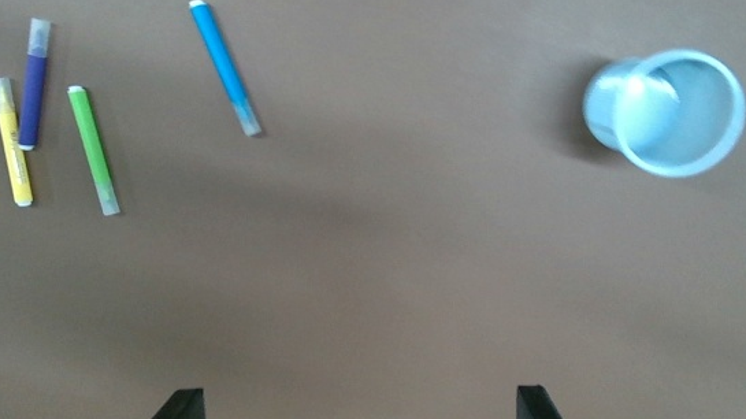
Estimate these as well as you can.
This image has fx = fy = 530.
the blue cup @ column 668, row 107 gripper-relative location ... 251 millimeters right; 109 millimeters up; 306 millimeters forward.
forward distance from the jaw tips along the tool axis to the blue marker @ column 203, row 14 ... 351 millimeters.
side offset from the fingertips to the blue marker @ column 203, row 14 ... 165 millimeters left.
